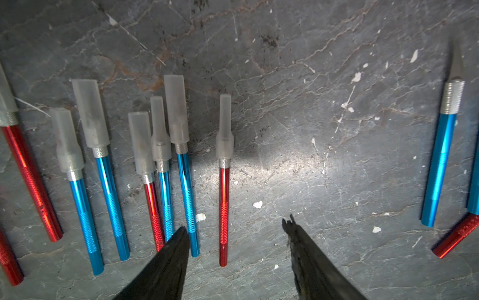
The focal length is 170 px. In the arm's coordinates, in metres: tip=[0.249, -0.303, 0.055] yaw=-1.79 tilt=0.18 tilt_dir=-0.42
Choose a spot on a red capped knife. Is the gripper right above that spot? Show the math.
Red capped knife: pixel (224, 207)
Where the gripper would land: (237, 193)
Error right in the picture ~ -0.011 m
Error up in the picture ~ -0.007 m
Picture right, in the arm's axes = (cos(yaw), sin(yaw)) = (cos(-1.79), sin(-1.79)) = (-0.217, -0.976)
Picture up, in the arm's axes = (-sin(yaw), cos(yaw)) = (0.976, -0.217)
Move = error right * picture right + error up * picture up = -0.011 * (-0.217, -0.976) + (-0.007) * (0.976, -0.217) = (-0.004, 0.012) m
Goal = tip + move = (0.249, -0.303) + (-0.004, 0.012) = (0.245, -0.291) m
Distance to move = sqrt((-0.004)**2 + 0.012**2) = 0.013 m
Lined up (within 0.02 m)? 0.013 < 0.02, so yes
